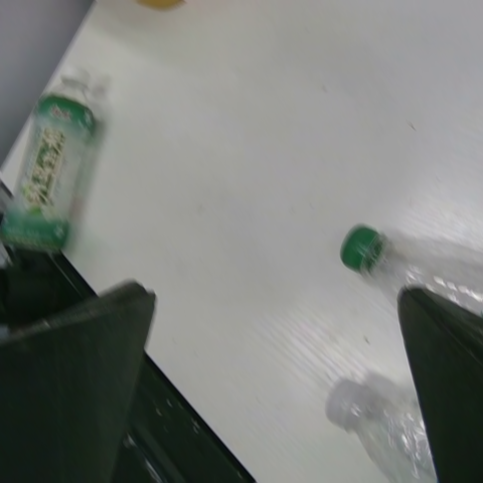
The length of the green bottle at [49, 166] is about 21 cm.
